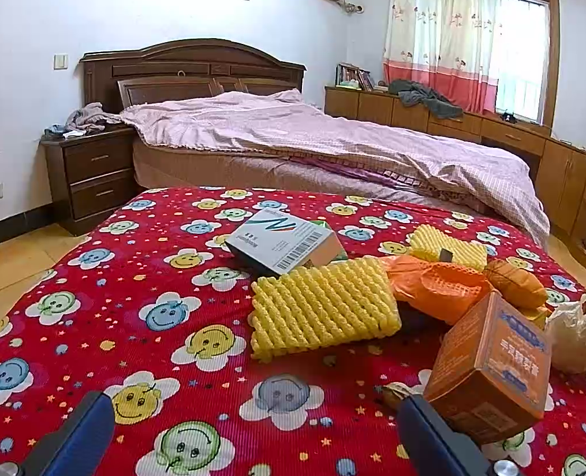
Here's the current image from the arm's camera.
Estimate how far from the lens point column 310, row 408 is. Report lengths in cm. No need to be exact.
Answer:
~16 cm
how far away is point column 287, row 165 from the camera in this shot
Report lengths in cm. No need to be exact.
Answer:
~124 cm
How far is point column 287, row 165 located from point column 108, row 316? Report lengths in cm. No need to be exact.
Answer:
~108 cm
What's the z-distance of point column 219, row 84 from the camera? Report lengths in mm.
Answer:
~2411 mm
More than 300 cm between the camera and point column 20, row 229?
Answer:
no
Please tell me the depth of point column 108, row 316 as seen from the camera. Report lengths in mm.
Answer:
~206 mm
